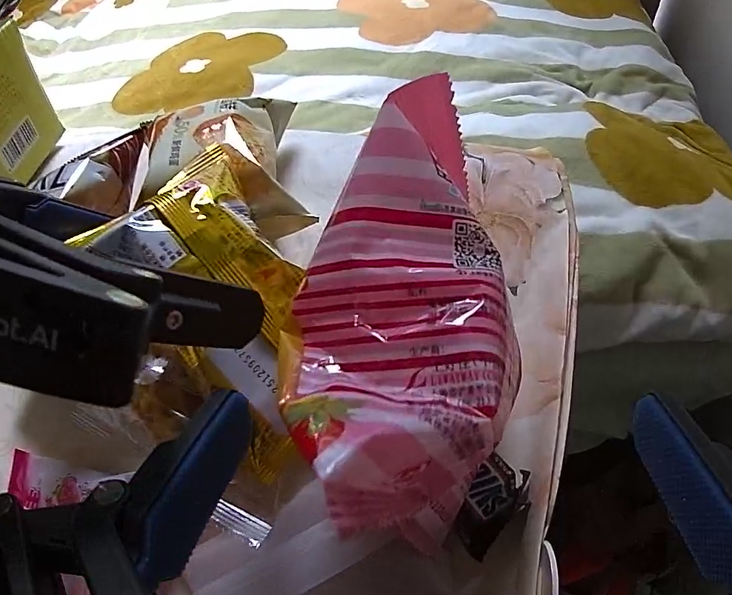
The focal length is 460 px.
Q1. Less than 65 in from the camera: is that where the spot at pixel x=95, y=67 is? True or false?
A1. true

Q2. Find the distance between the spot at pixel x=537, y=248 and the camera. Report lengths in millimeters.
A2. 220 mm

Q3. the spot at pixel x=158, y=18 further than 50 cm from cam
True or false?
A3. true

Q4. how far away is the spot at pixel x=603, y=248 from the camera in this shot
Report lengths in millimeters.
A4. 372 mm

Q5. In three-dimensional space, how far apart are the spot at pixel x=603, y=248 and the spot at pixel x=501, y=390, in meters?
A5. 0.339 m

